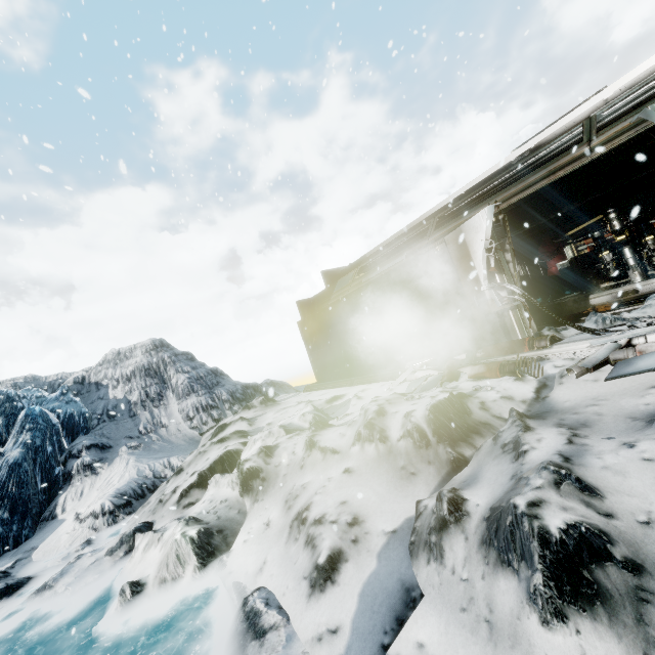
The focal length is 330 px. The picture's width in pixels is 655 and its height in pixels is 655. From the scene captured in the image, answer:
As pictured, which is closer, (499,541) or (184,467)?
(499,541)

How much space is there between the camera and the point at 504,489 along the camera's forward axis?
281 centimetres

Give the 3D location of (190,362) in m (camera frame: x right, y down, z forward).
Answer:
(-6.71, 1.74, 16.09)

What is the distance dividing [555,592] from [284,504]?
12.0 feet

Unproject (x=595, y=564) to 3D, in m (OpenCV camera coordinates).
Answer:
(1.63, 1.45, 2.00)

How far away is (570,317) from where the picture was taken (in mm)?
10039

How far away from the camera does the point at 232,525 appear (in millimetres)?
5211

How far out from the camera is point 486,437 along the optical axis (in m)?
4.20

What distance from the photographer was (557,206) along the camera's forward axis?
11.4m

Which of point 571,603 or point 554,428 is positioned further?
point 554,428

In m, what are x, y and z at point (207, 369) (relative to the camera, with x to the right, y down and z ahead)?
(-5.87, 2.07, 15.98)

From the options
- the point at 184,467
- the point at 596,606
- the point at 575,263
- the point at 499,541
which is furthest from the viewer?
the point at 575,263

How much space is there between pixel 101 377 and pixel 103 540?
1035 cm

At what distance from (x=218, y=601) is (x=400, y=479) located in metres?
2.76

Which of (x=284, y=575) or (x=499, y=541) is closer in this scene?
(x=499, y=541)

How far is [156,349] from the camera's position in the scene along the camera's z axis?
1588cm

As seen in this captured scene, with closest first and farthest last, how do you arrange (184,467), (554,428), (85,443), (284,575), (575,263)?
(554,428)
(284,575)
(184,467)
(85,443)
(575,263)

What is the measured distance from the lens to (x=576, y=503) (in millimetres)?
2236

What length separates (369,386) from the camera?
9.43 m

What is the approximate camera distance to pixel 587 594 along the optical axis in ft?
6.42

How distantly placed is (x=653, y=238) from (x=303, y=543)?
12.6 meters

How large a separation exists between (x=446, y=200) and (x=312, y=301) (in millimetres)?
6667

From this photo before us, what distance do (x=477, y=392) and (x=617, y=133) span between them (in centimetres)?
464
